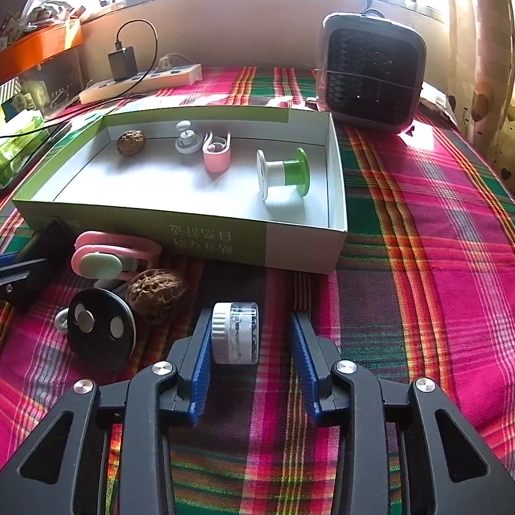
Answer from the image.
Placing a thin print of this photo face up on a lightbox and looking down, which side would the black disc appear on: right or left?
Left.
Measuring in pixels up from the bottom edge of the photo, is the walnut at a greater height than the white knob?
No.
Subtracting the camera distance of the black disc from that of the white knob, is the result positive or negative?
Positive.
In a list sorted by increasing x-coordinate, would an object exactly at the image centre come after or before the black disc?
After.
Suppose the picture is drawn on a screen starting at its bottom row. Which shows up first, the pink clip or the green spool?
The pink clip.
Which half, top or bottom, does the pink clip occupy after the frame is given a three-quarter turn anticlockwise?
Top.
